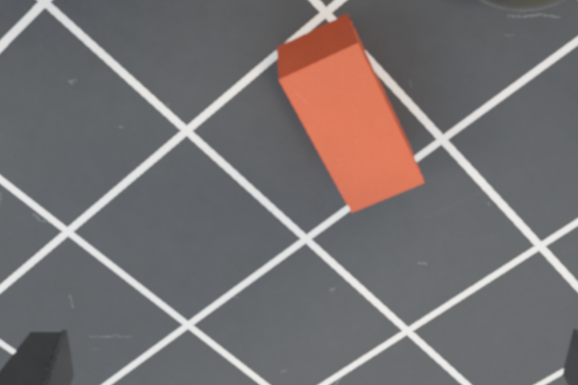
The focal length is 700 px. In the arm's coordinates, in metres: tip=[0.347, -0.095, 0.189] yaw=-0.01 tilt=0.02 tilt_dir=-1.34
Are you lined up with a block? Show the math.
Block: at (347, 113)
Where the gripper would land: (292, 91)
Error right in the image ≈ 0.014 m
Error up in the image ≈ 0.004 m
Image right, in the arm's axes = (cos(yaw), sin(yaw)) = (cos(-0.01), sin(-0.01)) = (1.000, -0.010)
Image up, in the arm's axes = (-sin(yaw), cos(yaw)) = (0.010, 1.000)
Move = error right × image right + error up × image up = 0.014 × (1.000, -0.010) + 0.004 × (0.010, 1.000) = (0.014, 0.004) m
Goal = tip + move = (0.347, -0.095) + (0.014, 0.004) = (0.361, -0.091) m
Distance to move = √(0.014² + 0.004²) = 0.015 m
Lined up (within 0.02 m)? 0.015 < 0.02, so yes
